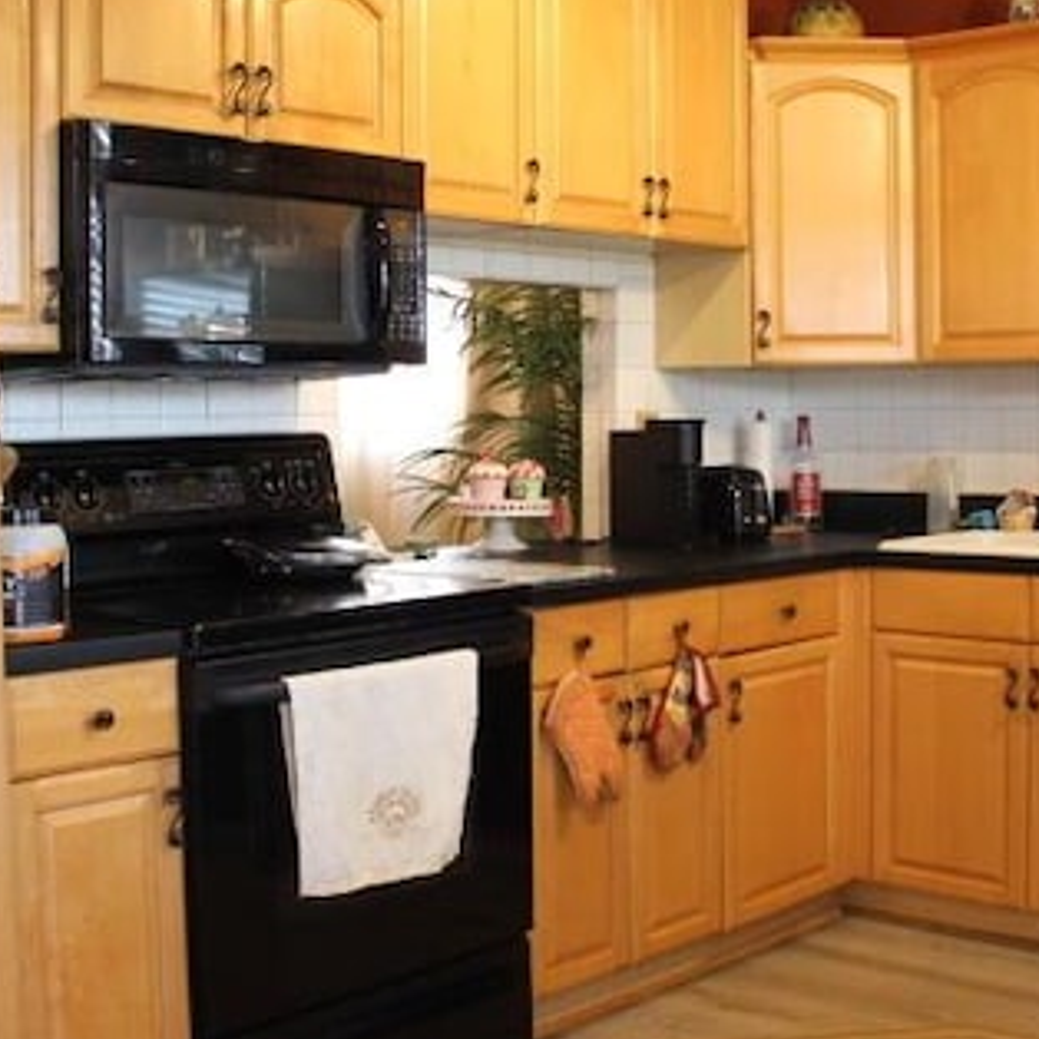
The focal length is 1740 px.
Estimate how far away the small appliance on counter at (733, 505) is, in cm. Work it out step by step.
Edge pixels: (733, 464), (733, 545)
True span ≈ 20.0 cm
Span in pixels = 545 - 464 = 81 px
Distance from the camera = focal length · true span / span in pixels = 1740 · 20.0 / 81 = 429.6 cm
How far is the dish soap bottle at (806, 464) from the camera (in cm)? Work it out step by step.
Edge pixels: (806, 413), (806, 529)
True span ≈ 31.8 cm
Span in pixels = 529 - 413 = 116 px
Distance from the camera = focal length · true span / span in pixels = 1740 · 31.8 / 116 = 477.0 cm
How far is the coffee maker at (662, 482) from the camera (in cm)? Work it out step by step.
Edge pixels: (656, 418), (656, 547)
True span ≈ 31.5 cm
Span in pixels = 547 - 418 = 129 px
Distance from the camera = focal length · true span / span in pixels = 1740 · 31.5 / 129 = 424.9 cm
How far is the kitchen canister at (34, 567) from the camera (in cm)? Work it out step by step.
Edge pixels: (31, 508), (37, 643)
True span ≈ 20.4 cm
Span in pixels = √((37 - 31)² + (643 - 508)²) = 135 px
Distance from the camera = focal length · true span / span in pixels = 1740 · 20.4 / 135 = 262.9 cm
